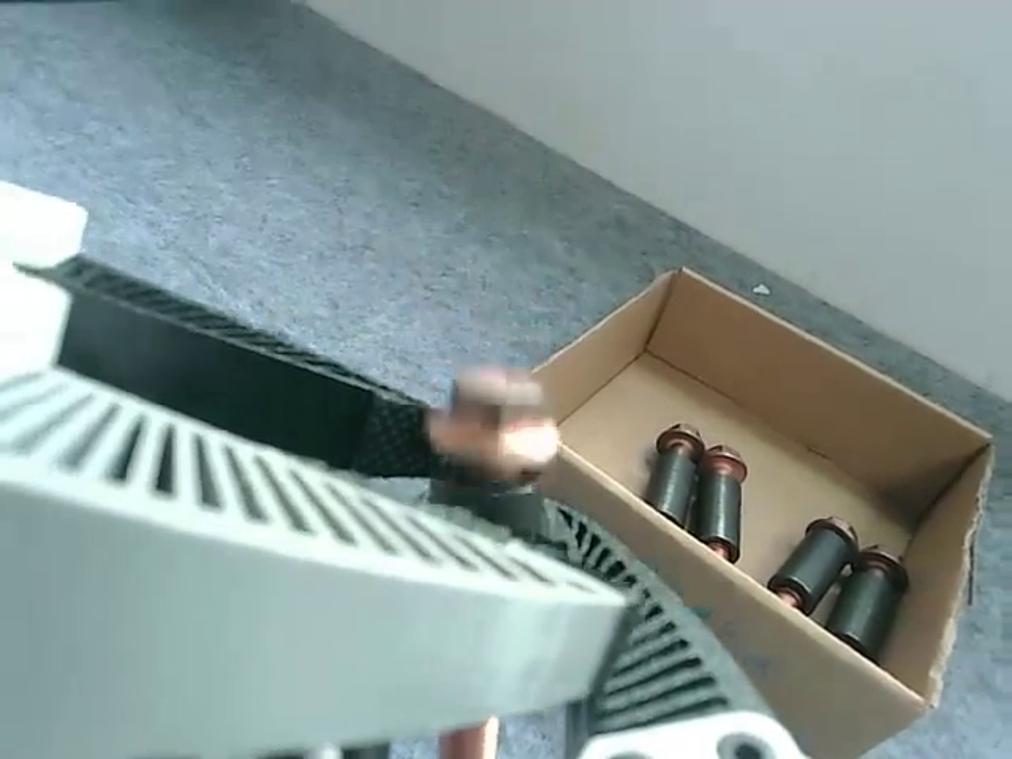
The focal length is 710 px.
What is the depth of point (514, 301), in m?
0.384
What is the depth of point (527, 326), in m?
0.369
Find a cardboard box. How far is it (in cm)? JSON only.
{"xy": [834, 438], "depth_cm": 33.0}
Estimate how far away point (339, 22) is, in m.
0.639
